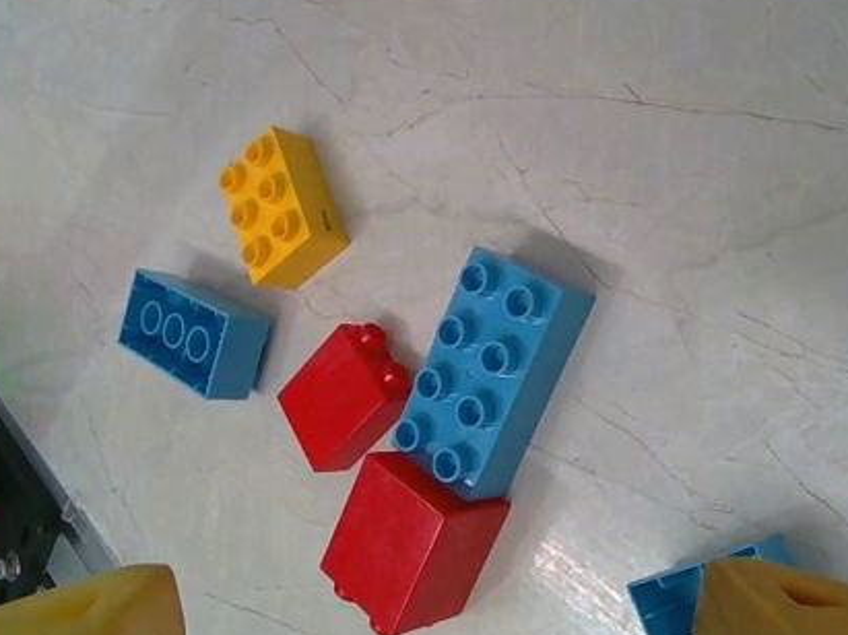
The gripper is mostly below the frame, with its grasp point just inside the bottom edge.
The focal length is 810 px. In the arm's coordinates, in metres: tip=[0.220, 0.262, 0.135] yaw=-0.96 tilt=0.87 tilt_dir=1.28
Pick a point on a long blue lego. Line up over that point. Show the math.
Long blue lego: pixel (504, 341)
Spot straight below the gripper: (747, 525)
Gap right in the image ≈ -0.054 m
Gap up in the image ≈ 0.046 m
Image right, in the arm's axes = (cos(yaw), sin(yaw)) = (cos(-0.96), sin(-0.96)) = (0.574, -0.819)
Image up, in the arm's axes = (-sin(yaw), cos(yaw)) = (0.819, 0.574)
Move = gap right · image right + gap up · image up = -0.054 · (0.574, -0.819) + 0.046 · (0.819, 0.574) = (0.007, 0.071) m
Goal = tip + move = (0.220, 0.262) + (0.007, 0.071) = (0.227, 0.333) m
Distance to move = √(0.007² + 0.071²) = 0.071 m
Lined up to begin with (within 0.02 m)? 0.071 ≥ 0.02, so no
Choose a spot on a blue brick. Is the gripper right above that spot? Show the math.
Blue brick: pixel (197, 335)
Spot straight below the gripper: (747, 525)
Gap right in the image ≈ -0.186 m
Gap up in the image ≈ 0.061 m
Image right, in the arm's axes = (cos(yaw), sin(yaw)) = (cos(-0.96), sin(-0.96)) = (0.574, -0.819)
Image up, in the arm's axes = (-sin(yaw), cos(yaw)) = (0.819, 0.574)
Move = gap right · image right + gap up · image up = -0.186 · (0.574, -0.819) + 0.061 · (0.819, 0.574) = (-0.057, 0.187) m
Goal = tip + move = (0.220, 0.262) + (-0.057, 0.187) = (0.163, 0.449) m
Distance to move = √((-0.057)² + 0.187²) = 0.195 m
Lined up (within 0.02 m)? 0.195 ≥ 0.02, so no
